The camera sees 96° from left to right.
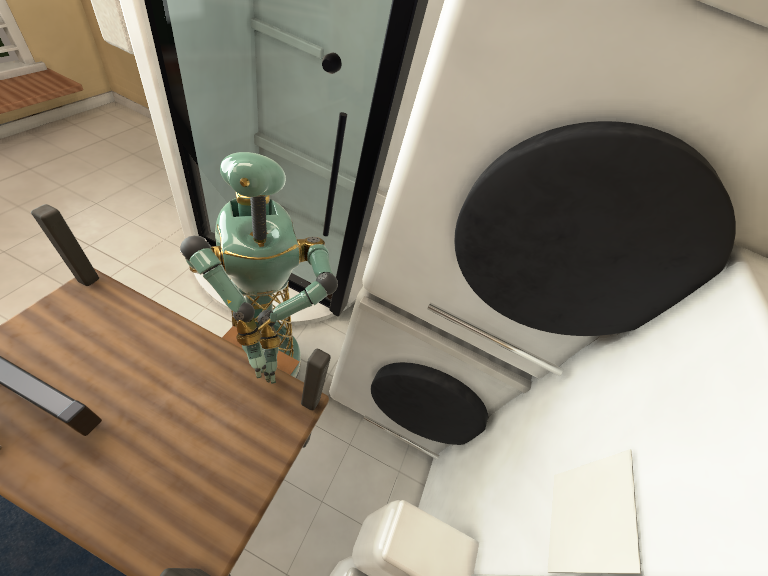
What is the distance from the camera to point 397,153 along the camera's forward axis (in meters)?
2.125

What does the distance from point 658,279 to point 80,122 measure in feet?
13.722

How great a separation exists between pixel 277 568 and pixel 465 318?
54.90 inches

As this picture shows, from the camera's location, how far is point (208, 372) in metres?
1.118

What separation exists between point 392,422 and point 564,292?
1.327 metres

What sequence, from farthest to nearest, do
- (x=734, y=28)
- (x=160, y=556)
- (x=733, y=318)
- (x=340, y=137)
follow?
(x=340, y=137) → (x=160, y=556) → (x=733, y=318) → (x=734, y=28)

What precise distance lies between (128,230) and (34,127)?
4.784 feet

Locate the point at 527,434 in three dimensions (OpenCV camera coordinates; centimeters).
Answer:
(44.3, 45.2, 106.5)

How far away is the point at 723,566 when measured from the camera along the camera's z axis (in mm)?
437

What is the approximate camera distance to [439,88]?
2.304ft

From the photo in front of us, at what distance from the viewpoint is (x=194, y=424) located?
40.01 inches

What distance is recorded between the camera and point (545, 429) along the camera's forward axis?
0.982 metres

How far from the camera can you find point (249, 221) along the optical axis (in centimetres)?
119.2

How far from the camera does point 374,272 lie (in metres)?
1.143

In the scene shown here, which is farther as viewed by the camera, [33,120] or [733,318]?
[33,120]

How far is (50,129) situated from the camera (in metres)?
2.857

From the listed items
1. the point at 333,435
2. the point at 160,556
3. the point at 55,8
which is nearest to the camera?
the point at 160,556

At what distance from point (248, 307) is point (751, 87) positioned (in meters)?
1.084

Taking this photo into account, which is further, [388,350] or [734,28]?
[388,350]

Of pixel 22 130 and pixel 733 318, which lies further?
pixel 22 130

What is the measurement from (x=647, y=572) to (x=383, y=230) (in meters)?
0.873

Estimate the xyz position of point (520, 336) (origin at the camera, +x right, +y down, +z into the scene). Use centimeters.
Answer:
(42.2, 15.0, 106.8)

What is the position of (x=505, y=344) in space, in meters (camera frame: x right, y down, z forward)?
(0.358, 0.167, 1.019)
